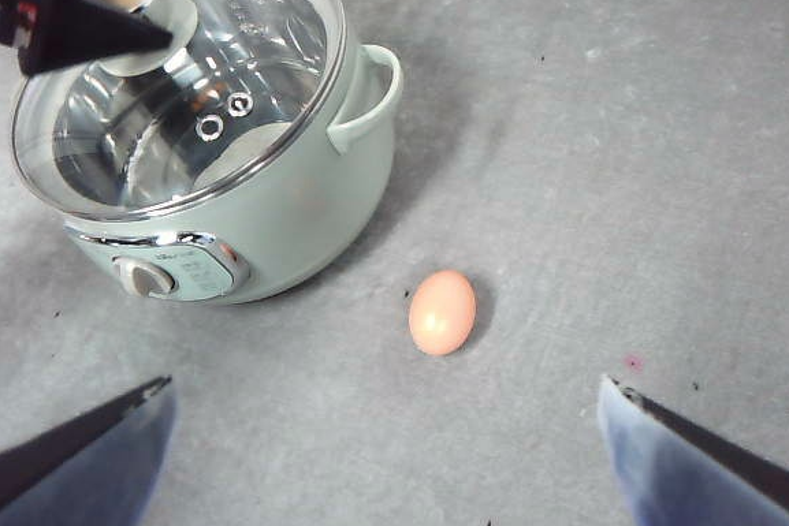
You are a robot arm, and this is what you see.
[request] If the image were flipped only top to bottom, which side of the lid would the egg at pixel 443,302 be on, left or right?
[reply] right
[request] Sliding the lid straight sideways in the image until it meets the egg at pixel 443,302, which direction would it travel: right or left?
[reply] right
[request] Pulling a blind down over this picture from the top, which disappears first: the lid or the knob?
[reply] the lid
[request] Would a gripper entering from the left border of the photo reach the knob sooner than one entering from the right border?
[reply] yes
